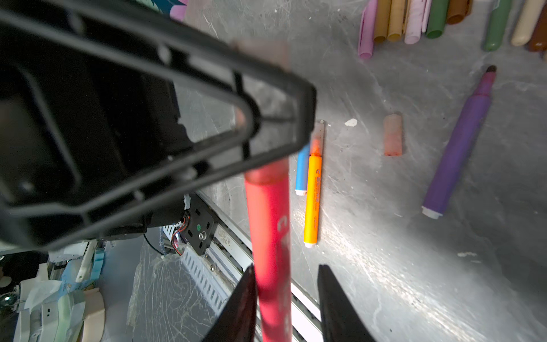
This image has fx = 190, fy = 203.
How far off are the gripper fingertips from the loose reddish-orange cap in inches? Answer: 6.1 in.
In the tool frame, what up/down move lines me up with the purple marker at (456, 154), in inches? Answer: 1.0 in up.
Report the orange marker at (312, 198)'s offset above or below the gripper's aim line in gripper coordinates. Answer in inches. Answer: 1.7 in down.
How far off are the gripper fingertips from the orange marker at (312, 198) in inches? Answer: 5.2 in.
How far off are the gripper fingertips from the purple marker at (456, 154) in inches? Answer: 6.4 in.
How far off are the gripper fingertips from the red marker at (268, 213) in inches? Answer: 1.9 in.
